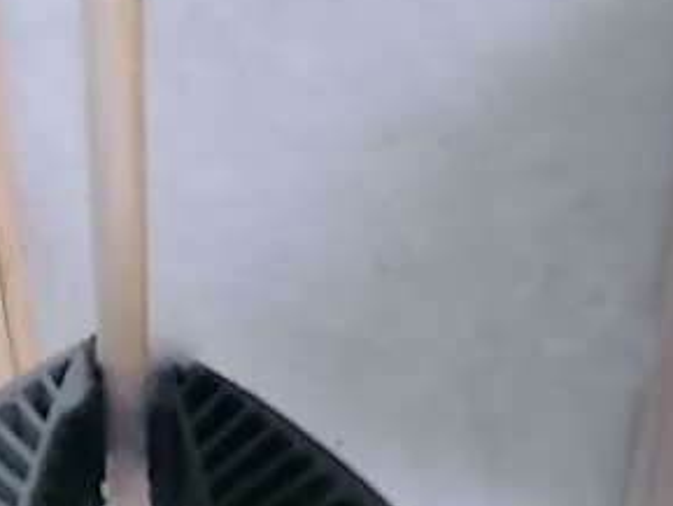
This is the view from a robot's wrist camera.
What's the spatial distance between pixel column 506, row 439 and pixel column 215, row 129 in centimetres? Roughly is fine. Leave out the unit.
8
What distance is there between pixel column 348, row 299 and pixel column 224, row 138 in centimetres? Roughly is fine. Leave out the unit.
4
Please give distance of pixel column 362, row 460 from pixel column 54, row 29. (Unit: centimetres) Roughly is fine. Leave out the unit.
10
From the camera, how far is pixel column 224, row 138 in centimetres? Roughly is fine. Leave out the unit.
18
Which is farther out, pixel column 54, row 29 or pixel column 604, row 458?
pixel column 604, row 458
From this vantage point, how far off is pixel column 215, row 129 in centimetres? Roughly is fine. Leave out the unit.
18
